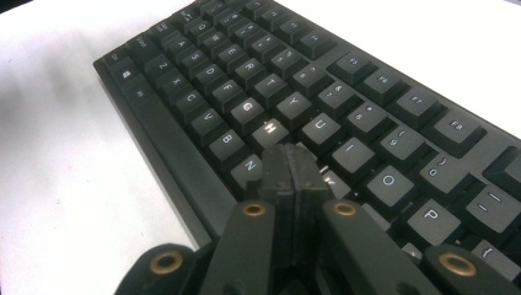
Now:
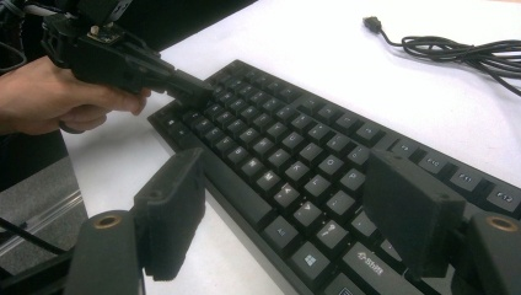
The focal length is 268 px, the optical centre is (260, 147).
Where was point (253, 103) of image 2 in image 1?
[256, 55]
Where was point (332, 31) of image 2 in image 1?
out of view
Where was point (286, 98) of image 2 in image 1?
[311, 51]
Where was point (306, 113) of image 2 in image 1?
[343, 80]
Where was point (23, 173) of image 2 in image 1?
out of view
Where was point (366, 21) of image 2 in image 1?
out of view
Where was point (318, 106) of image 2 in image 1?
[365, 69]
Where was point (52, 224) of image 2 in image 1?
hidden
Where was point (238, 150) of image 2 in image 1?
[228, 137]
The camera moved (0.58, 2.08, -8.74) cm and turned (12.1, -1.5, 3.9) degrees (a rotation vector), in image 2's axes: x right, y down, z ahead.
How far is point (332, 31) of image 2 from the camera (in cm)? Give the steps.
Match in image 1: out of view, so can't triangulate
Depth ≈ 36.1 cm
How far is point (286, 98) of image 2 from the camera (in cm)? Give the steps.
Match in image 1: (311, 51)
Lens distortion: small
Corrected for the turn = (311, 51) rotated by (-12.1, 1.5, -3.9) degrees = (311, 108)
Parallax in x = 311 − 286 = 25 px
Pixels from centre = 311 − 260 = 51 px
Depth = (focal length × move right − pixels from centre × move ahead) / parallax = (268 × 0.58 − 51 × (-8.74)) / 25 = (155.44 − (-445.74)) / 25 = 601.18 / 25 = 24.0 cm
